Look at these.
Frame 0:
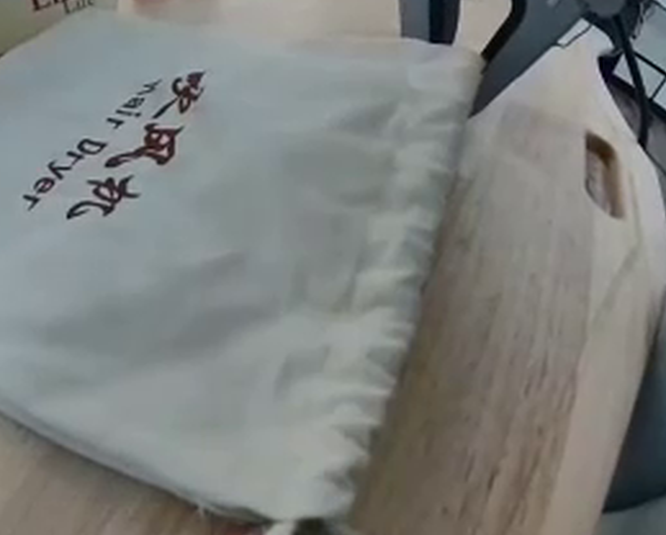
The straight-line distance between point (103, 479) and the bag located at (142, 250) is 8.0 cm.
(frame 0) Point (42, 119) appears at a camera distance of 16.9 cm.
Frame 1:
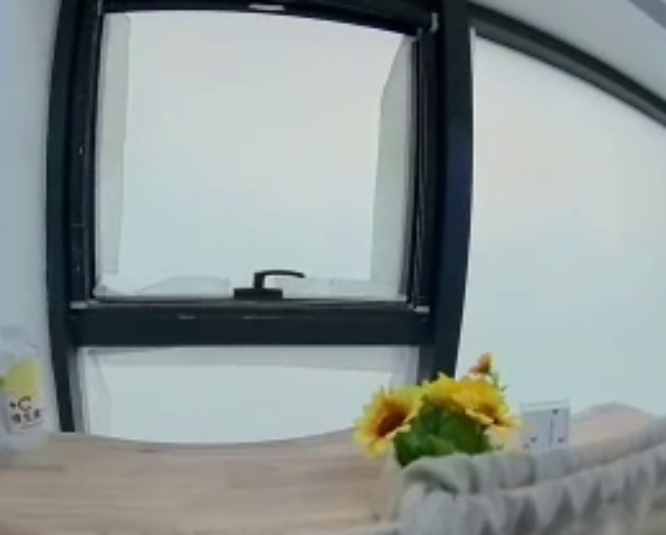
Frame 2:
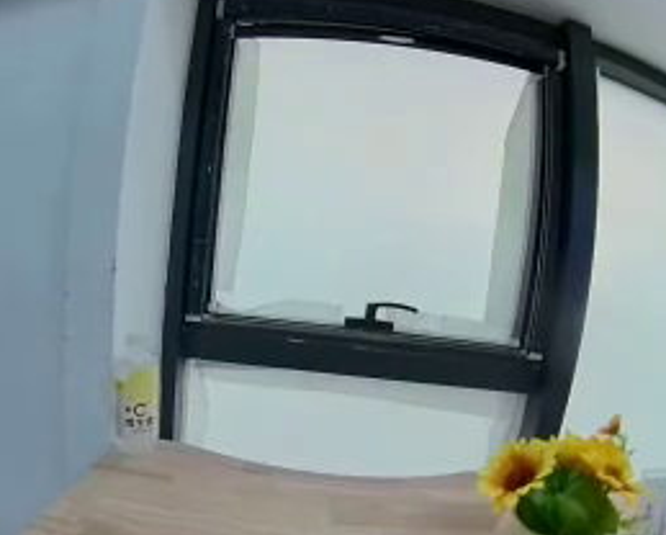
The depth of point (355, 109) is 92.8 cm.
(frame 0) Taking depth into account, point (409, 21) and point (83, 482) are 26.6 cm apart.
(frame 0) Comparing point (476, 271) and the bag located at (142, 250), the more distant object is point (476, 271).
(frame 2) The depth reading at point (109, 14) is 53.8 cm.
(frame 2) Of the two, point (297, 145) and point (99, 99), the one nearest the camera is point (99, 99).
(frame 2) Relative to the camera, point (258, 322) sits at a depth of 85.5 cm.
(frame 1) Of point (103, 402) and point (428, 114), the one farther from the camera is point (428, 114).
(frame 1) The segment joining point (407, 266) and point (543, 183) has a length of 52.6 cm.
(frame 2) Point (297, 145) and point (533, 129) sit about 59.1 cm from each other.
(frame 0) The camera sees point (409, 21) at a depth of 21.6 cm.
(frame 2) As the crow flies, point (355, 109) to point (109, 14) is 56.6 cm.
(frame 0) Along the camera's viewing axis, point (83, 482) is 8.0 cm out.
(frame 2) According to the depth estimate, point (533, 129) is 96.2 cm from the camera.
